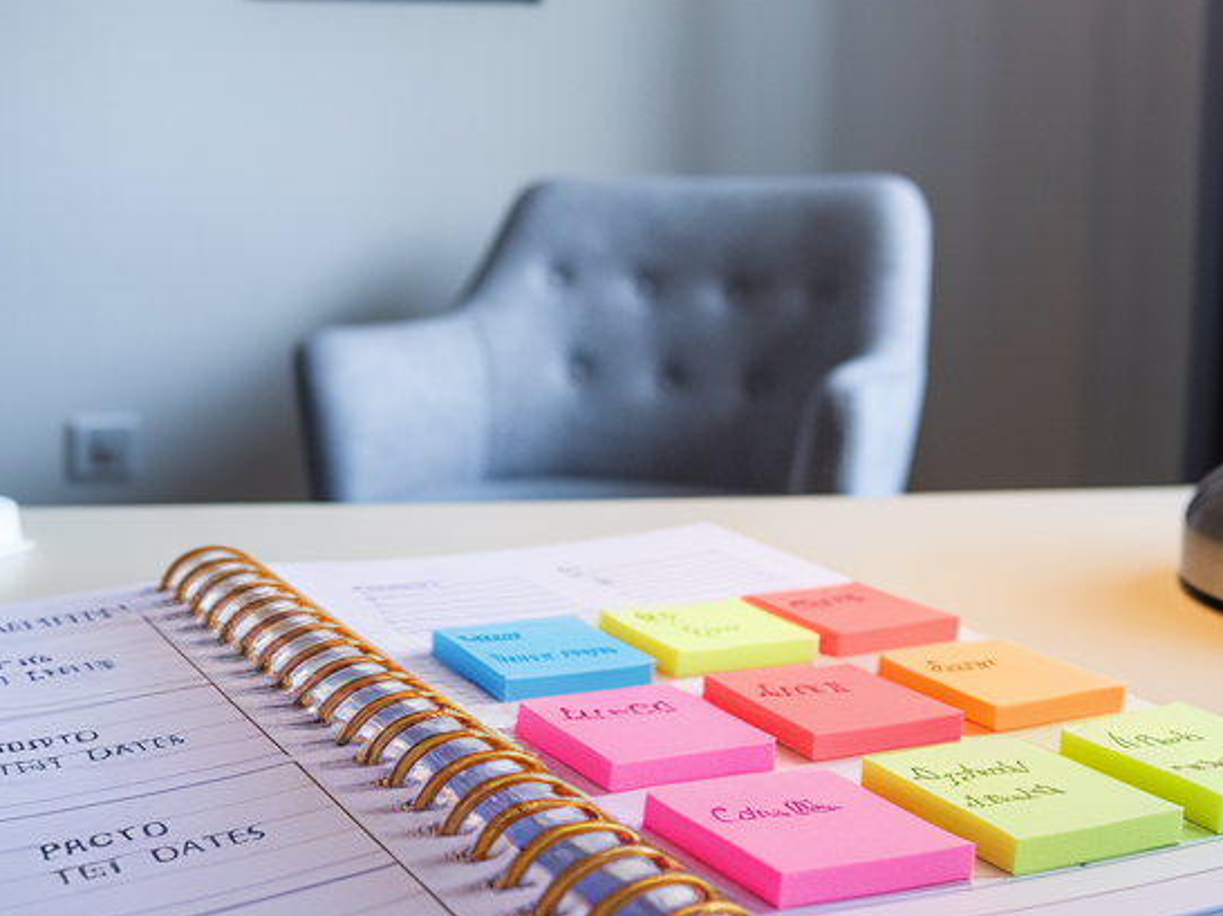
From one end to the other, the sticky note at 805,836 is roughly 5.8 cm.
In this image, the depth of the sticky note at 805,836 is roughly 33.2 cm.
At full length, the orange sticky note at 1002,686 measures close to 5.4 cm.
